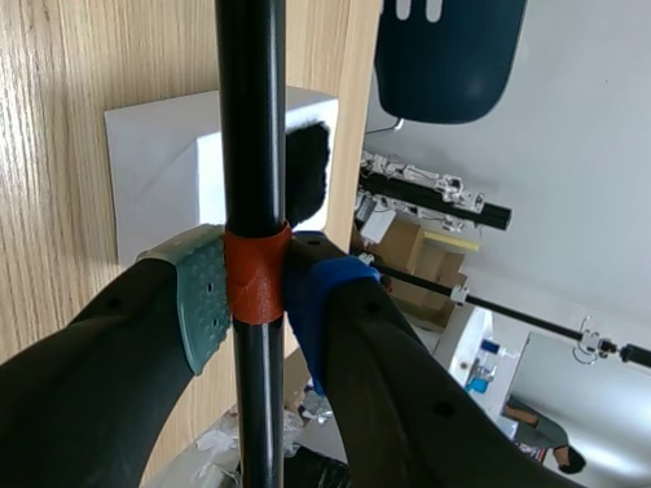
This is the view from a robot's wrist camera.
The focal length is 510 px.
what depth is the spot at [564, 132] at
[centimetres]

160.0 cm.

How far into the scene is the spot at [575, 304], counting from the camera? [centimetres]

237.8 cm.

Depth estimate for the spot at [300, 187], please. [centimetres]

36.0 cm.

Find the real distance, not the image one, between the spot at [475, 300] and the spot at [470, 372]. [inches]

52.3 in.

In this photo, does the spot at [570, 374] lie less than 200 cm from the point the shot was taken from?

Nope.

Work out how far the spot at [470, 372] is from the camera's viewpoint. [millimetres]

2394 mm.

